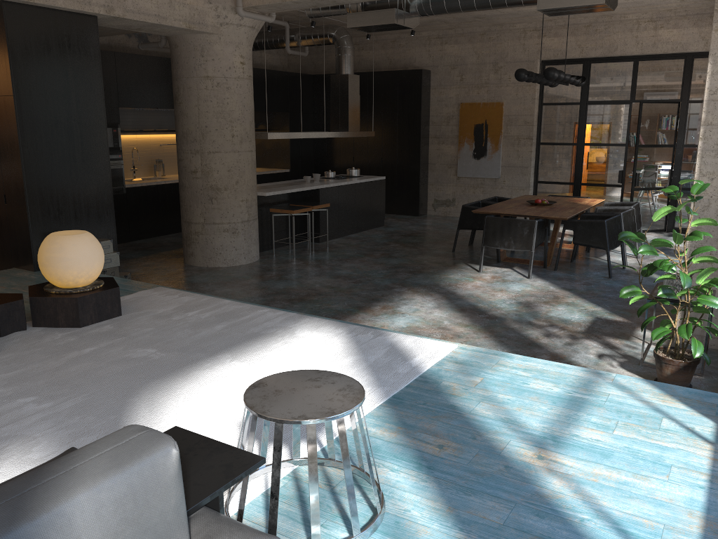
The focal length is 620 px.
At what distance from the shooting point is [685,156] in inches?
434

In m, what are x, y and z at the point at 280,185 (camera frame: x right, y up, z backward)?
(-1.27, 1.36, -10.06)

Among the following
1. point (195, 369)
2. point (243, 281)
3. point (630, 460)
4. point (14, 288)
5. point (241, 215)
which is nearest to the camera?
point (630, 460)

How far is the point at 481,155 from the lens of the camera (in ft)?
41.7

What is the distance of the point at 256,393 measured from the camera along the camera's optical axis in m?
2.30

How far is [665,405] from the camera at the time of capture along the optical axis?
3.30 m

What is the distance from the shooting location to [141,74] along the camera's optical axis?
1018 cm

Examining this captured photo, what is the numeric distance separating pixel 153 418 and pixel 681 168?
1078 cm

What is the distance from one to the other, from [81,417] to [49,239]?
6.33ft

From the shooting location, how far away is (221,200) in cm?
836

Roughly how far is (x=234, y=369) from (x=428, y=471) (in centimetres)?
153

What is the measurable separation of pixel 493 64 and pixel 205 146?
6.67m

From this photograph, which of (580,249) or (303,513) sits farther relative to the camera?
(580,249)

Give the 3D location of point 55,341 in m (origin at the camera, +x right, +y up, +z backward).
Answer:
(-2.07, -0.49, -4.24)

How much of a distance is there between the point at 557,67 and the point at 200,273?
7.96 m

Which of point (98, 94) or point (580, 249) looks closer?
point (98, 94)

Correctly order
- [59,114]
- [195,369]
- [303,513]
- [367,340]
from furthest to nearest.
[59,114], [367,340], [195,369], [303,513]

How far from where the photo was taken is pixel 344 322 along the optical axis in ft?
15.4

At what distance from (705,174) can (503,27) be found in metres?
7.84

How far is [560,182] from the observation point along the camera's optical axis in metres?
12.2

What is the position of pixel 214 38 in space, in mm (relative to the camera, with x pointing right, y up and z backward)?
(-1830, 2925, -7896)

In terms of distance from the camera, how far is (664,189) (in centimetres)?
449
